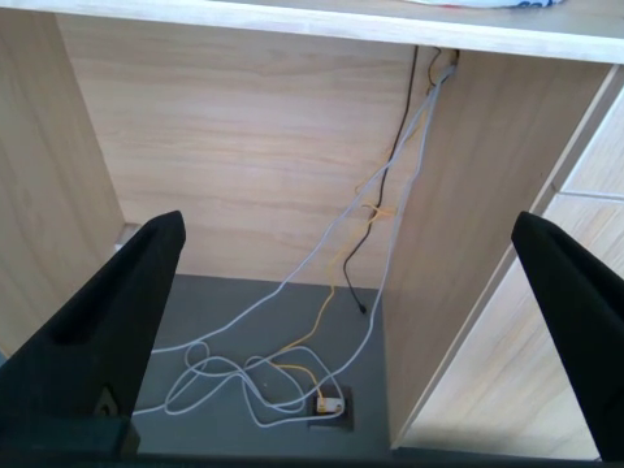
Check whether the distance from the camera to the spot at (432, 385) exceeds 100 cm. No
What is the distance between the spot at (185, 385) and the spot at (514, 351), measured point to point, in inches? 31.7 in
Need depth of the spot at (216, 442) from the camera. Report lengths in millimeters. 1020 mm
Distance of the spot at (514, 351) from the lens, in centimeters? 61.6 cm
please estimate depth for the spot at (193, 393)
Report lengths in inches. 42.7 in
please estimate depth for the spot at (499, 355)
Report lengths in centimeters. 62.5 cm
